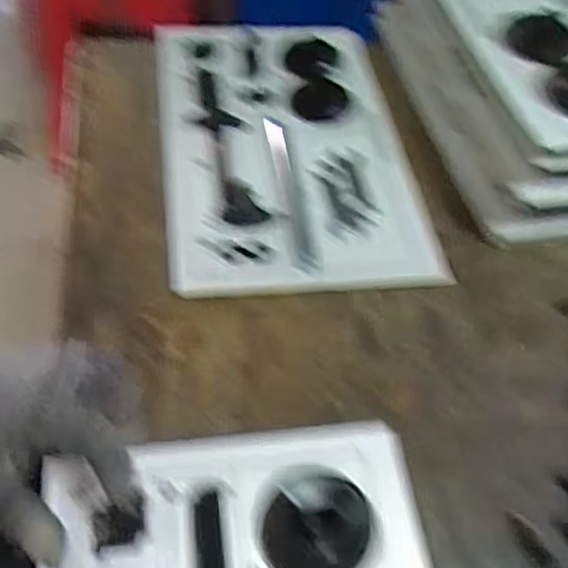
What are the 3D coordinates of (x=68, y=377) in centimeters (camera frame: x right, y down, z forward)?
(-11.3, 4.9, 31.8)

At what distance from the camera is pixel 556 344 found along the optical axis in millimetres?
483

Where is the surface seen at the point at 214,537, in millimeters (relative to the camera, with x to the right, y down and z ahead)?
(-41, 152, 362)

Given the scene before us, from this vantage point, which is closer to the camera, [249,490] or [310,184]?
[249,490]

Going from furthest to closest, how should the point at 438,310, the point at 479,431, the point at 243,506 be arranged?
1. the point at 438,310
2. the point at 479,431
3. the point at 243,506

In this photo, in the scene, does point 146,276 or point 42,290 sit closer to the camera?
point 146,276

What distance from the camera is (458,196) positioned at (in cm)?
68.9

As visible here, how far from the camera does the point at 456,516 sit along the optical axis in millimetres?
402

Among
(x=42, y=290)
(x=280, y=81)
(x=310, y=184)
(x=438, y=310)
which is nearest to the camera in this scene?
(x=438, y=310)

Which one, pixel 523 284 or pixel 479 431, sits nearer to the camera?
pixel 479 431

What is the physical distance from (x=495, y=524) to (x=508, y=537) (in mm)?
11

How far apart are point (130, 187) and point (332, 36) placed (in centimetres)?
28.5

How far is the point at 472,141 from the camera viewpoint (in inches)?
24.75

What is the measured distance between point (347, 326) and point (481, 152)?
0.946 feet

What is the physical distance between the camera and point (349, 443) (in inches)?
15.82

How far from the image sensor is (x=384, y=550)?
1.235 ft

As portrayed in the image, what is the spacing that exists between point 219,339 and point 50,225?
0.987 m

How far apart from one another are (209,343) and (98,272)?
4.36 inches

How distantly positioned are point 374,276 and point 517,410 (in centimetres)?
14.8

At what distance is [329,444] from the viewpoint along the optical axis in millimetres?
399

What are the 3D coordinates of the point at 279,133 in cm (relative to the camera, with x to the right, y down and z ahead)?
(-0.4, -14.1, 57.0)

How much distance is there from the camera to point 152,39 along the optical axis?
25.61 inches

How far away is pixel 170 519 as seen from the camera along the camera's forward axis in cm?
36.5
